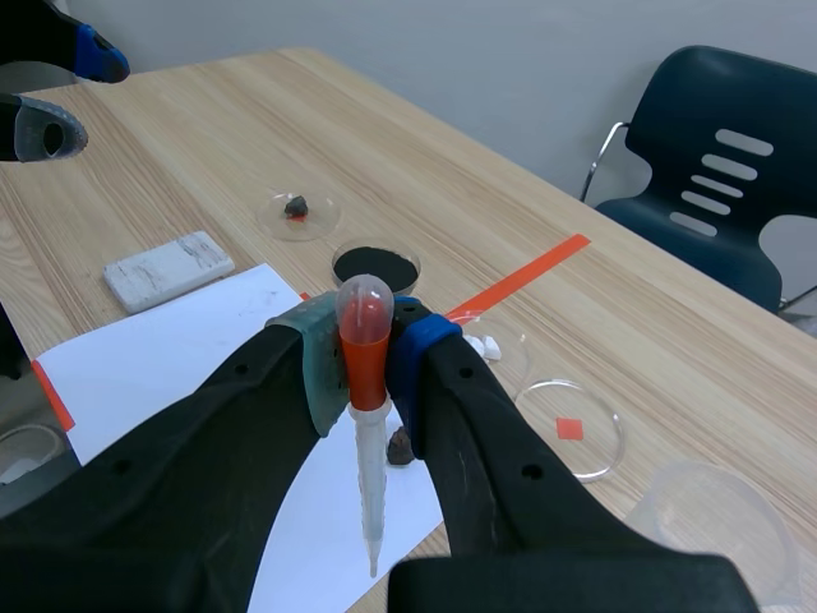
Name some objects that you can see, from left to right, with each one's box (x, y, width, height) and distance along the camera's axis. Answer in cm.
white paper sheet: [38, 266, 404, 347]; 39.2 cm
clear petri dish: [257, 188, 84, 53]; 57.4 cm
dark rock: [285, 195, 23, 23]; 55.7 cm
clear petri dish: [332, 238, 89, 57]; 53.0 cm
dark rock: [387, 427, 27, 39]; 36.7 cm
clear petri dish: [451, 312, 79, 86]; 44.6 cm
white stone: [481, 336, 21, 25]; 44.7 cm
clear petri dish: [516, 379, 110, 104]; 40.8 cm
dark blue chair: [581, 46, 236, 266]; 103.5 cm
clear petri dish: [626, 461, 174, 146]; 31.3 cm

